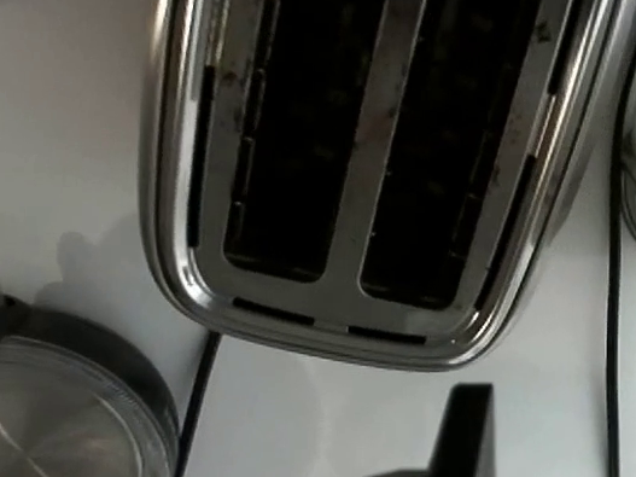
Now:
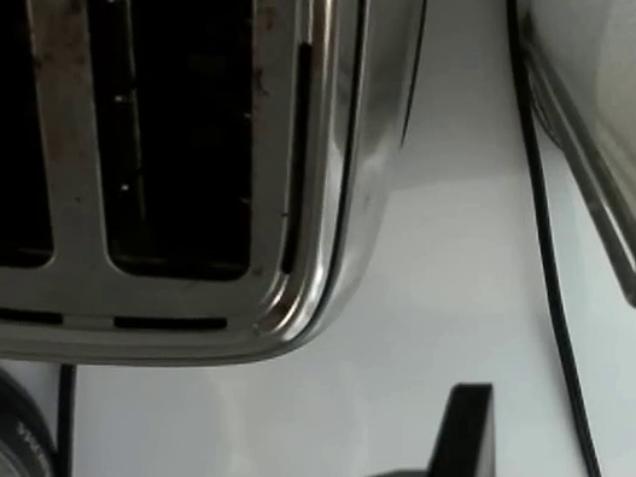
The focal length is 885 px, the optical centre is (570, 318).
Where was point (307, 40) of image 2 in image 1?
[533, 154]
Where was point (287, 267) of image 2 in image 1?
[478, 306]
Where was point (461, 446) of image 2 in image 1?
on the gripper
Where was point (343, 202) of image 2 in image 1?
[529, 266]
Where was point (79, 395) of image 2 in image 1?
[206, 392]
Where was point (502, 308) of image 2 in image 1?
[566, 365]
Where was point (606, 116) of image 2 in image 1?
out of view
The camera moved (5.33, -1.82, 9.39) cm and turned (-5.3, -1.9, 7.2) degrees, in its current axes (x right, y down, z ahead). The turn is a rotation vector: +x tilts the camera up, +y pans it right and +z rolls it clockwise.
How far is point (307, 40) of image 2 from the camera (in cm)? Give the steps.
Same point in image 1: (533, 154)
Lens distortion: small
Corrected for the turn = (533, 154) rotated by (5.3, 1.9, -7.2) degrees = (536, 72)
Parallax in x = 536 - 307 = 229 px
Pixels from centre = 536 - 570 = -34 px
Depth = (focal length * move right - pixels from centre * move ahead) / parallax = (885 * 5.33 - (-34) * 9.39) / 229 = (4717.05 - (-319.26)) / 229 = 5036.31 / 229 = 22.0 cm
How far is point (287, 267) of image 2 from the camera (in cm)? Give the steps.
Same point in image 1: (478, 306)
Lens distortion: small
Corrected for the turn = (478, 306) rotated by (5.3, 1.9, -7.2) degrees = (501, 234)
Parallax in x = 501 - 287 = 214 px
Pixels from centre = 501 - 570 = -69 px
Depth = (focal length * move right - pixels from centre * move ahead) / parallax = (885 * 5.33 - (-69) * 9.39) / 214 = (4717.05 - (-647.91)) / 214 = 5364.96 / 214 = 25.1 cm
